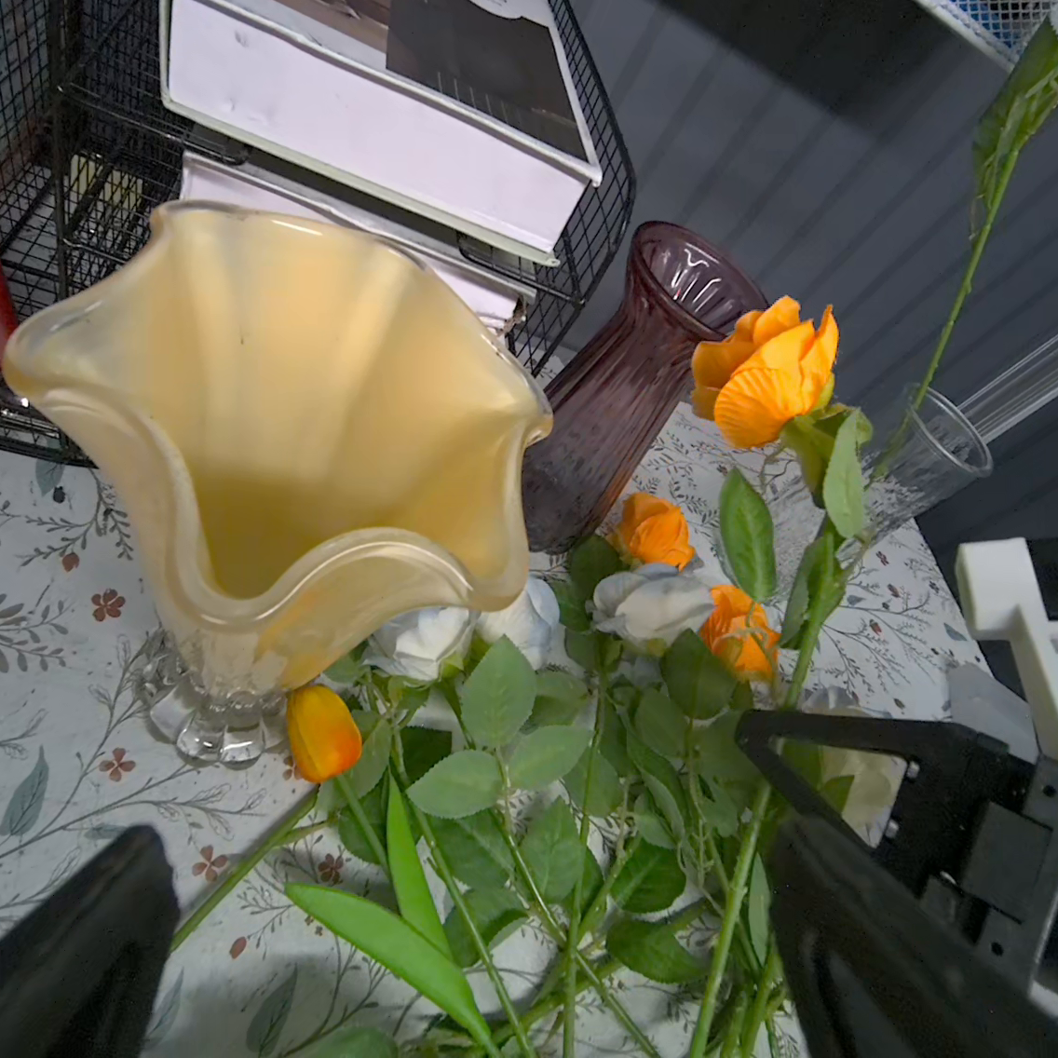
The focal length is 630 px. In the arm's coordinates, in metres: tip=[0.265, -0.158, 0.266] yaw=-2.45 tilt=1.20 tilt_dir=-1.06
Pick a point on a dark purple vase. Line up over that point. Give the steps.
Dark purple vase: pixel (618, 388)
Spot straight below the gripper: (232, 986)
Error right in the image ~ 0.148 m
Error up in the image ~ 0.272 m
Image right, in the arm's axes = (cos(yaw), sin(yaw)) = (cos(-2.45), sin(-2.45)) = (-0.770, -0.638)
Image up, in the arm's axes = (-sin(yaw), cos(yaw)) = (0.638, -0.770)
Move = error right * image right + error up * image up = 0.148 * (-0.770, -0.638) + 0.272 * (0.638, -0.770) = (0.060, -0.304) m
New position = tip + move = (0.265, -0.158) + (0.060, -0.304) = (0.325, -0.462) m
Length of the move = sqrt(0.060**2 + (-0.304)**2) = 0.310 m
Already lined up (within 0.02 m)? 0.310 >= 0.02, so no
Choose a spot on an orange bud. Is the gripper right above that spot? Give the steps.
Orange bud: pixel (320, 722)
Spot straight below the gripper: (232, 986)
Error right in the image ~ 0.015 m
Error up in the image ~ 0.098 m
Image right, in the arm's axes = (cos(yaw), sin(yaw)) = (cos(-2.45), sin(-2.45)) = (-0.770, -0.638)
Image up, in the arm's axes = (-sin(yaw), cos(yaw)) = (0.638, -0.770)
Move = error right * image right + error up * image up = 0.015 * (-0.770, -0.638) + 0.098 * (0.638, -0.770) = (0.051, -0.085) m
New position = tip + move = (0.265, -0.158) + (0.051, -0.085) = (0.316, -0.243) m
Length of the move = sqrt(0.051**2 + (-0.085)**2) = 0.099 m
Lined up (within 0.02 m)? 0.099 >= 0.02, so no
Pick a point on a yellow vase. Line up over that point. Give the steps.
Yellow vase: pixel (308, 419)
Spot straight below the gripper: (232, 986)
Error right in the image ~ -0.029 m, ignoring height (the point only appears right of the landing spot because of the viewpoint)
Error up in the image ~ 0.162 m
Image right, in the arm's axes = (cos(yaw), sin(yaw)) = (cos(-2.45), sin(-2.45)) = (-0.770, -0.638)
Image up, in the arm's axes = (-sin(yaw), cos(yaw)) = (0.638, -0.770)
Move = error right * image right + error up * image up = -0.029 * (-0.770, -0.638) + 0.162 * (0.638, -0.770) = (0.126, -0.106) m
New position = tip + move = (0.265, -0.158) + (0.126, -0.106) = (0.391, -0.264) m
Length of the move = sqrt(0.126**2 + (-0.106)**2) = 0.165 m
Already lined up (within 0.02 m)? 0.165 >= 0.02, so no
